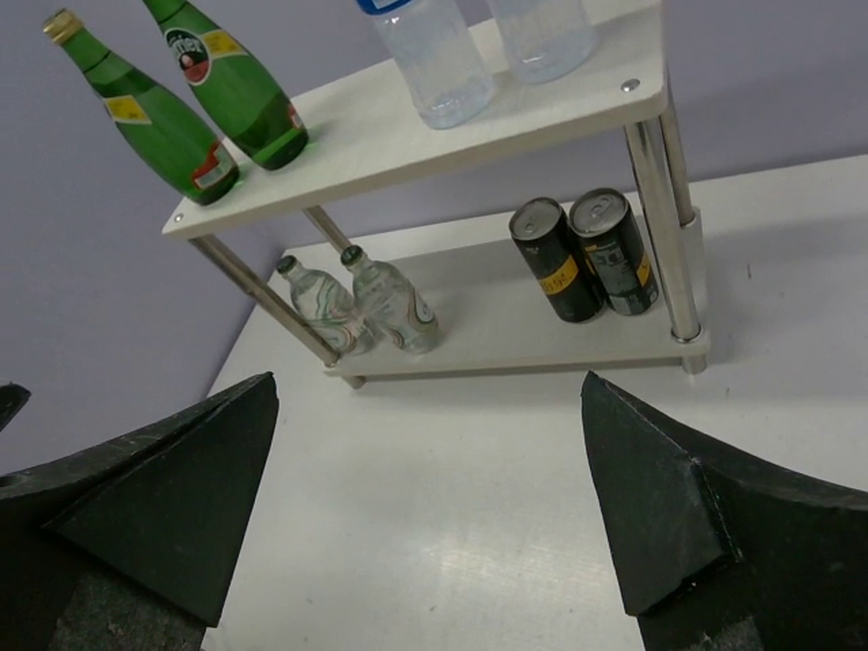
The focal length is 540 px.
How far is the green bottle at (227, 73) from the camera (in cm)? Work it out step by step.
Physical span ~ 6.0 cm
Opposite edges: (197, 97), (251, 54)
Span in the image = sqrt((251 - 197)**2 + (97 - 54)**2) = 69 px
Depth = focal length * physical span / span in the image = 540 * 6.0 / 69 = 47.0 cm
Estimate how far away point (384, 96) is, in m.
0.502
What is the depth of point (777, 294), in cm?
58.2
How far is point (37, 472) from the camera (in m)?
0.080
